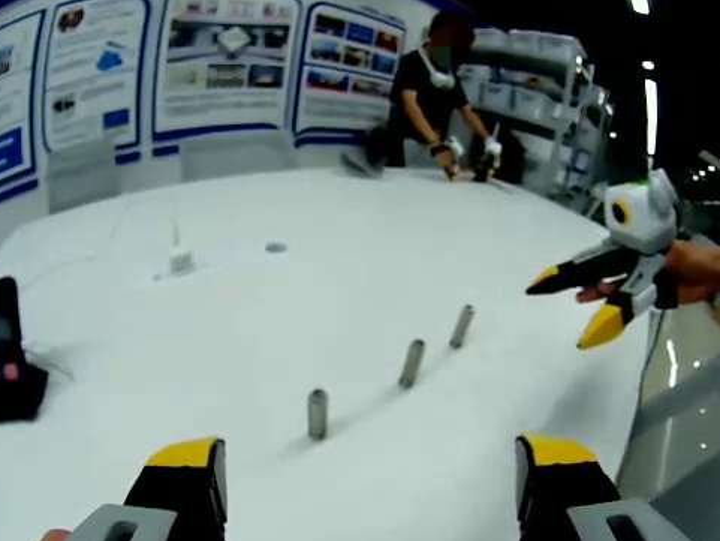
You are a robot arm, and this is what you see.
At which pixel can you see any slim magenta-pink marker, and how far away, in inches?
I can't spot any slim magenta-pink marker.
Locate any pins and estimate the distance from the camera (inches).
319,414, 8.8 inches
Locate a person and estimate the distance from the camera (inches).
437,77, 50.5 inches
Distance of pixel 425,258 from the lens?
23.0 inches.
